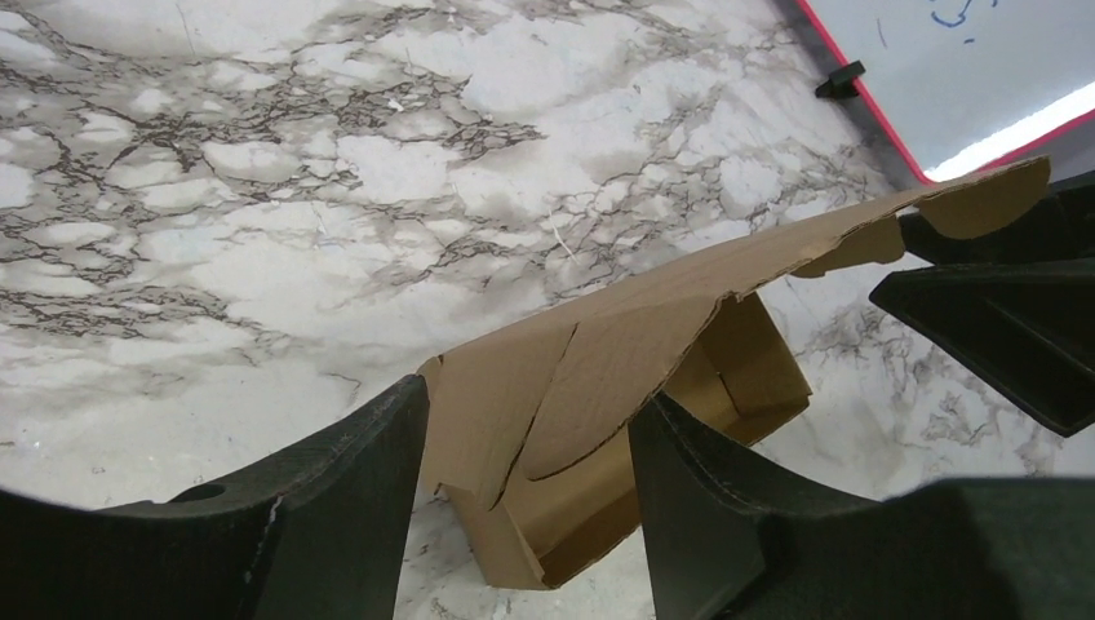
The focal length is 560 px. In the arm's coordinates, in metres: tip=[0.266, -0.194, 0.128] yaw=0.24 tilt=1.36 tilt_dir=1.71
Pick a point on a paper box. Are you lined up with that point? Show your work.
Paper box: pixel (545, 522)
Where the gripper would land if lowered straight down: (422, 468)
Gap right in the picture ≈ 0.057 m
Gap up in the picture ≈ -0.020 m
Picture right, in the arm's axes = (cos(yaw), sin(yaw)) = (cos(0.24), sin(0.24)) = (0.971, 0.238)
Picture up, in the arm's axes = (-sin(yaw), cos(yaw)) = (-0.238, 0.971)
Move = gap right × picture right + gap up × picture up = 0.057 × (0.971, 0.238) + (-0.020) × (-0.238, 0.971) = (0.060, -0.006) m
Goal = tip + move = (0.266, -0.194) + (0.060, -0.006) = (0.326, -0.200) m
Distance to move = √(0.060² + (-0.006)²) = 0.060 m
Lined up (within 0.02 m)? 0.060 ≥ 0.02, so no
